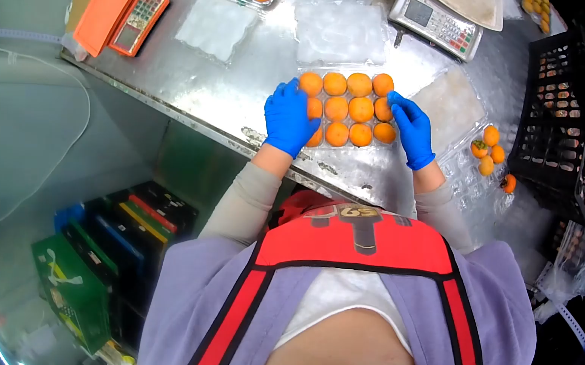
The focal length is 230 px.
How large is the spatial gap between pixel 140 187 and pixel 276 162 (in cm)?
130.8

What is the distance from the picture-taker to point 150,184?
1.359 m

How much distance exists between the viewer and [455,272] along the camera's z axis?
0.625 feet

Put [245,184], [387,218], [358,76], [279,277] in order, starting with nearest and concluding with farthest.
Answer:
[279,277] < [387,218] < [245,184] < [358,76]

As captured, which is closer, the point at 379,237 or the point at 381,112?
the point at 379,237

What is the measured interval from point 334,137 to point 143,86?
21.25 inches

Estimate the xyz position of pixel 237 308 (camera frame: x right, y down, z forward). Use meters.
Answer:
(-0.048, 0.117, 0.187)

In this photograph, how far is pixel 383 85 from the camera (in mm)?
425

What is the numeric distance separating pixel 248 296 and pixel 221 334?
47 millimetres

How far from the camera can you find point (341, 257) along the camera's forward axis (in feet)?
0.721

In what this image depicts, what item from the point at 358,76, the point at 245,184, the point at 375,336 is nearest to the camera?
the point at 375,336

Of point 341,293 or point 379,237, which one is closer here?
point 341,293

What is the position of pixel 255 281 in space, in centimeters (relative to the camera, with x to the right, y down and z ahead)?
(-3.5, 9.7, 21.1)

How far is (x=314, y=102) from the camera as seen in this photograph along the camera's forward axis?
1.481ft

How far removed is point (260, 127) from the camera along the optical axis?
0.507 meters

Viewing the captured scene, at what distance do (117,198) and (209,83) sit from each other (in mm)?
1047

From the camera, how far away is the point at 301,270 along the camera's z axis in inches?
8.44

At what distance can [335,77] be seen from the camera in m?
0.444

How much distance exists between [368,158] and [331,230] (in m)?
0.303

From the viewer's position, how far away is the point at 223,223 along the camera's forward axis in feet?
1.191

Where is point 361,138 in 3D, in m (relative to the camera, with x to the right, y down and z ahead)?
(0.145, -0.090, 0.468)

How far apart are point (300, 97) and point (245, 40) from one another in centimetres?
21.6
